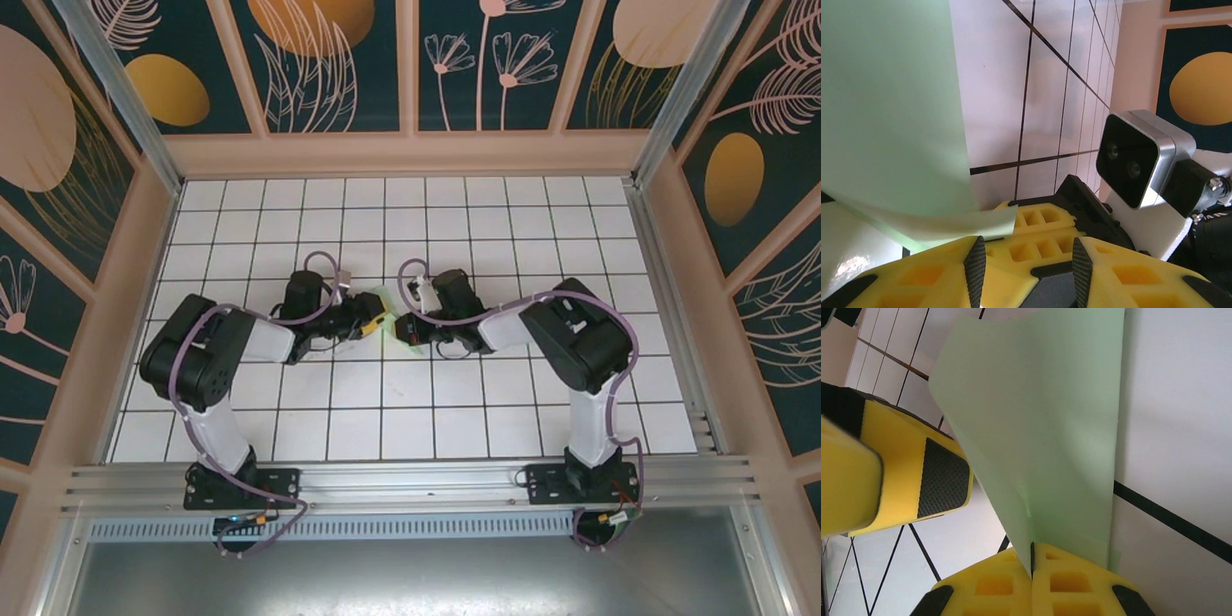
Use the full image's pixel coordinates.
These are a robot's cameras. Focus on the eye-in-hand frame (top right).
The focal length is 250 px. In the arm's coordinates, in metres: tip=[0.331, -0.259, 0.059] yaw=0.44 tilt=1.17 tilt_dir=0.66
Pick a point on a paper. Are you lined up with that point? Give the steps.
Paper: pixel (885, 96)
Going straight down, the gripper lands at: (940, 224)
Error right in the image: about -0.013 m
Error up in the image: about 0.055 m
Image right, in the arm's axes = (cos(yaw), sin(yaw)) = (cos(0.44), sin(0.44)) = (0.905, 0.426)
Image up, in the arm's axes = (-sin(yaw), cos(yaw)) = (-0.426, 0.905)
Move = error right * image right + error up * image up = -0.013 * (0.905, 0.426) + 0.055 * (-0.426, 0.905) = (-0.035, 0.044) m
Target = tip + move = (0.331, -0.259) + (-0.035, 0.044) = (0.296, -0.215) m
Distance to move = sqrt((-0.035)^2 + 0.044^2) = 0.056 m
Lined up (within 0.02 m)? 0.056 >= 0.02, so no
